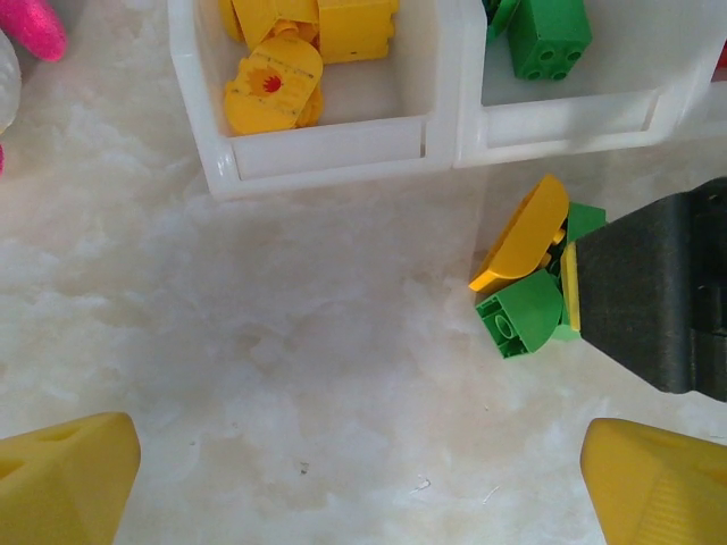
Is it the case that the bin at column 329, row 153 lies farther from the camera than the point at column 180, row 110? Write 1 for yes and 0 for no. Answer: 0
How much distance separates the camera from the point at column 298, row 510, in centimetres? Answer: 20.5 cm
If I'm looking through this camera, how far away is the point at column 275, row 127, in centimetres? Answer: 22.0 cm
